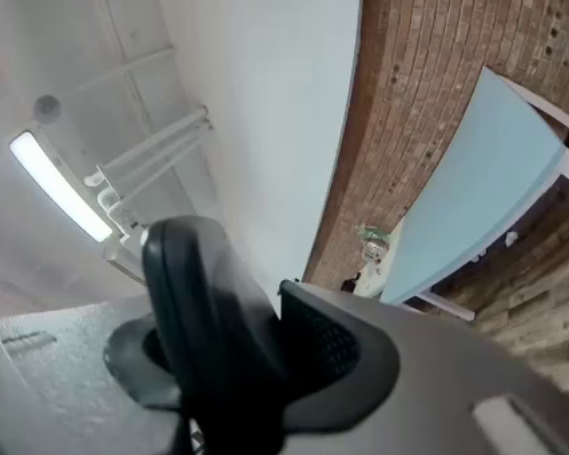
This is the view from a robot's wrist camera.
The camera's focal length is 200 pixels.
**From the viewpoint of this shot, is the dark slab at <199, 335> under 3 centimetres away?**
No

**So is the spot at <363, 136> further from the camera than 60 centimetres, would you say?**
Yes

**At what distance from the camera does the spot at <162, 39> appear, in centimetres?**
108.0 centimetres

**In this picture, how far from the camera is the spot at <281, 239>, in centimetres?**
280.4 centimetres

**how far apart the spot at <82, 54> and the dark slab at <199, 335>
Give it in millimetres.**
2041 millimetres

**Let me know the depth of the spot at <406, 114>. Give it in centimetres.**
99.1 centimetres

